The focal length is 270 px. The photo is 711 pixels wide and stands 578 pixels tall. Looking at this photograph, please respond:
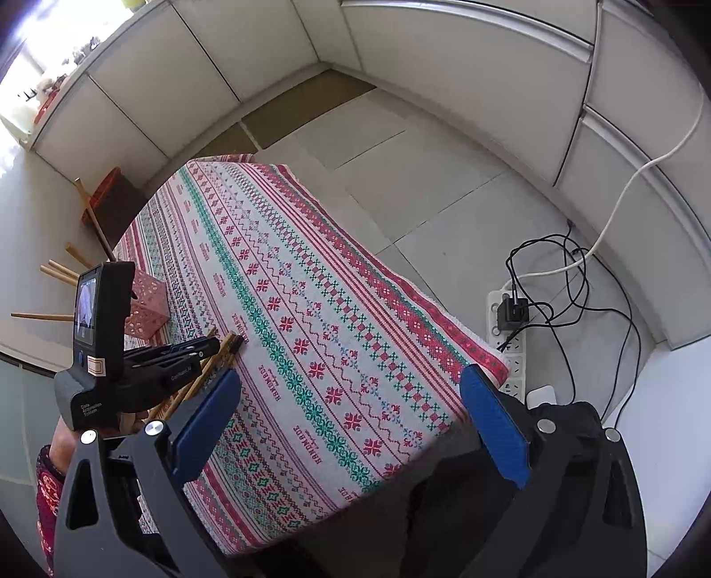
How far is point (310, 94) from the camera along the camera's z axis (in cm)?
90.9

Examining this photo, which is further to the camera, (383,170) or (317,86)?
(317,86)

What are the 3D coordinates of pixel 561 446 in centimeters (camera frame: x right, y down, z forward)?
(6.1, 4.4, 5.2)

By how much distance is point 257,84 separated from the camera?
0.872 metres

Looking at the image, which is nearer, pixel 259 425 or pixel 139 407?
pixel 139 407

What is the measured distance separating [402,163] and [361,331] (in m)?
0.549

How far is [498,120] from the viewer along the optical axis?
1.393 feet

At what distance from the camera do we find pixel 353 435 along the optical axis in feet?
0.696

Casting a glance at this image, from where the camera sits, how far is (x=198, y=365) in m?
0.185

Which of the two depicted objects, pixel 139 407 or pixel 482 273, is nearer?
pixel 139 407

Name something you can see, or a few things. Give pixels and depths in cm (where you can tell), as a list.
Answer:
- red patterned sleeve (46, 489)
- pink holder (149, 307): 29.0 cm
- power strip (509, 351)
- floor (422, 177): 60.3 cm

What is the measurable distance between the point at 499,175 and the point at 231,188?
0.585 m

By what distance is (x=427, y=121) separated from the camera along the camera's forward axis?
0.673 metres

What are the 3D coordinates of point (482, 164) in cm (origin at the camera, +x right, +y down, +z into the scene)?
(32.8, -32.1, 57.0)

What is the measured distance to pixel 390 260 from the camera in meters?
0.549

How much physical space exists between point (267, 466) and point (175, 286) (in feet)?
0.910

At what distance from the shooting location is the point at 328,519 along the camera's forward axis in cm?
19.2

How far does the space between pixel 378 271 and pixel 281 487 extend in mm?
239
